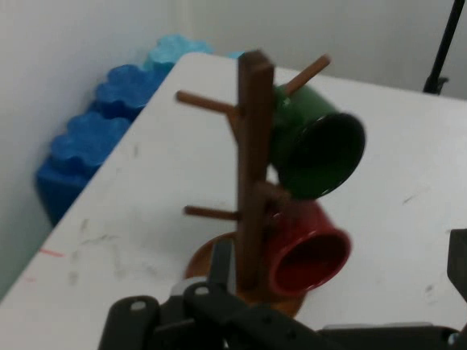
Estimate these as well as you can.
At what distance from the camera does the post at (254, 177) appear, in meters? roughly 0.436 m
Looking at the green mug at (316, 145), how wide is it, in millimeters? roughly 85 mm
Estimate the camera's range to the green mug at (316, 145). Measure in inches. roughly 17.9 in
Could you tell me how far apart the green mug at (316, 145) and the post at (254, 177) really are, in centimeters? roughly 6.8 cm
